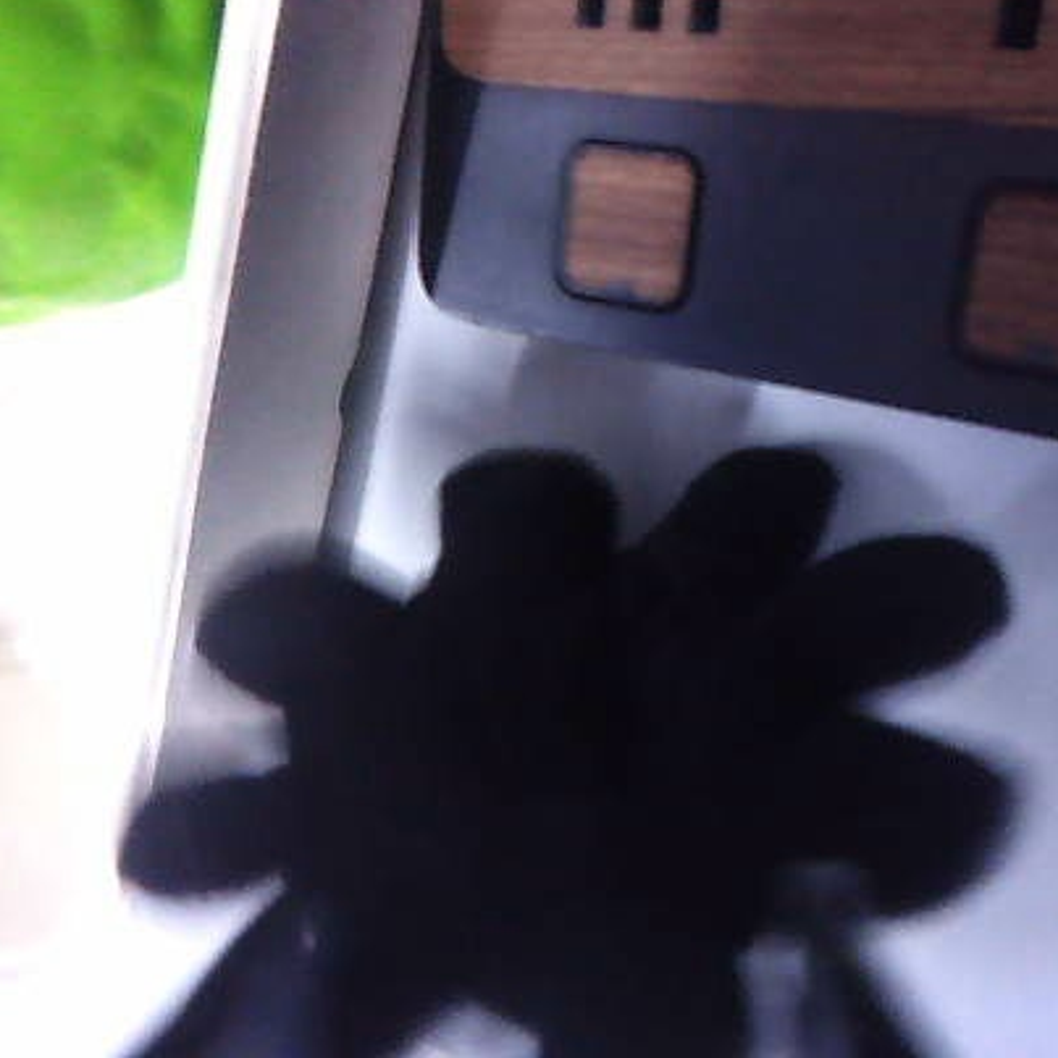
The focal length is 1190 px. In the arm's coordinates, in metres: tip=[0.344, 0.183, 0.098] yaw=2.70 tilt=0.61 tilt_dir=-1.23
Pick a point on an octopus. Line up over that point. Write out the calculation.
Octopus: pixel (623, 718)
Going straight down, the gripper lands at: (682, 779)
Offset right in the picture: about -0.008 m
Offset up in the picture: about 0.004 m
Picture right, in the arm's axes = (cos(yaw), sin(yaw)) = (cos(2.70), sin(2.70)) = (-0.904, 0.427)
Picture up, in the arm's axes = (-sin(yaw), cos(yaw)) = (-0.427, -0.904)
Move = offset right * picture right + offset up * picture up = -0.008 * (-0.904, 0.427) + 0.004 * (-0.427, -0.904) = (0.006, -0.007) m
Target = tip + move = (0.344, 0.183) + (0.006, -0.007) = (0.350, 0.176) m
Distance to move = sqrt(0.006^2 + (-0.007)^2) = 0.009 m
Lined up already (within 0.02 m)? 0.009 < 0.02, so yes
